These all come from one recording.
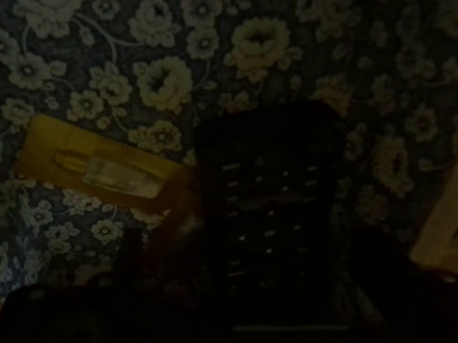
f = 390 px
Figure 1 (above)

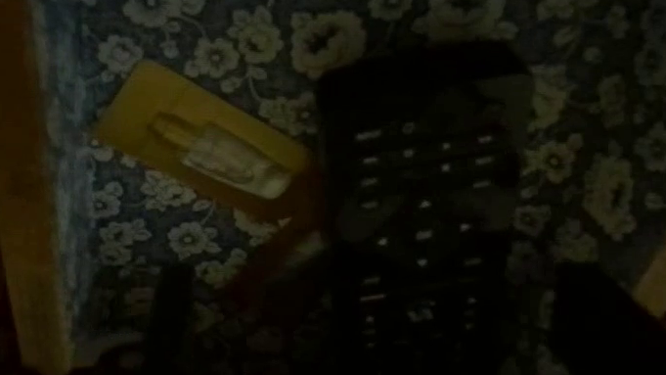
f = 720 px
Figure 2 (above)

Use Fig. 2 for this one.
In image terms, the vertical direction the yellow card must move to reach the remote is down.
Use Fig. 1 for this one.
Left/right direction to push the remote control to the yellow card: left.
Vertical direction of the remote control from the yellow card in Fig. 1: down
